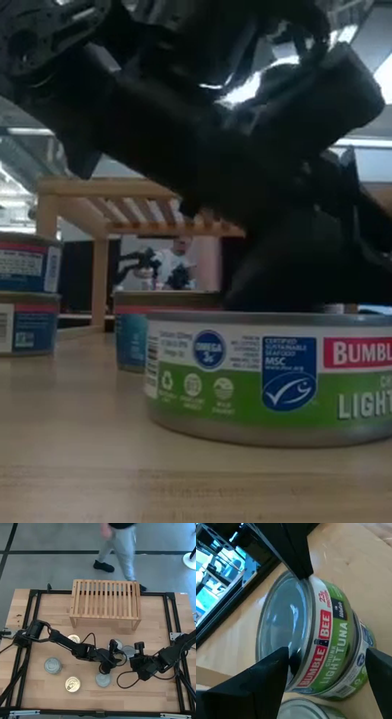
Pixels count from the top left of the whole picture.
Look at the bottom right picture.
the tilted Bumble Bee tuna tin seen at (x=321, y=641) depth (m):
0.096
the spot at (x=230, y=538) camera distance (m):
0.354
the spot at (x=330, y=715) depth value (m):
0.130
nearer the camera, the spot at (x=328, y=639) or the spot at (x=287, y=611):
spot at (x=328, y=639)
estimated depth of the spot at (x=208, y=639) (m):
0.486
the spot at (x=226, y=661) camera range (m):
0.350
